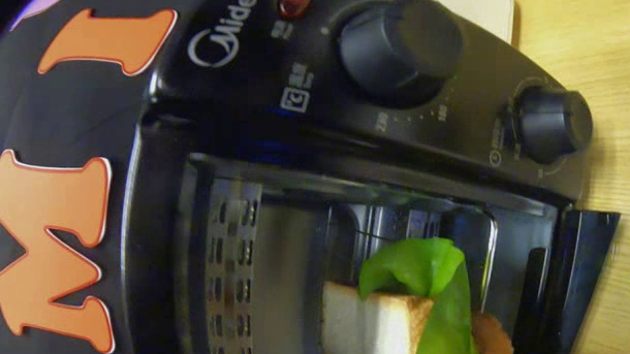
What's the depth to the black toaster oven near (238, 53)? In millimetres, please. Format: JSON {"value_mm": 76}
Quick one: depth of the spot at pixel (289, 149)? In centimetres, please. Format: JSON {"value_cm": 9.2}
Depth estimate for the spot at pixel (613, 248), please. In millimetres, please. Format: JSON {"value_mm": 111}
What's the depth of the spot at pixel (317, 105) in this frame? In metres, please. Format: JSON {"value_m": 0.083}
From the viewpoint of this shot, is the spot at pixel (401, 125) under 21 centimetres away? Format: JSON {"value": true}
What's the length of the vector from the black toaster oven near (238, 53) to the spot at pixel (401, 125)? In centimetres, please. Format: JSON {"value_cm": 4.9}
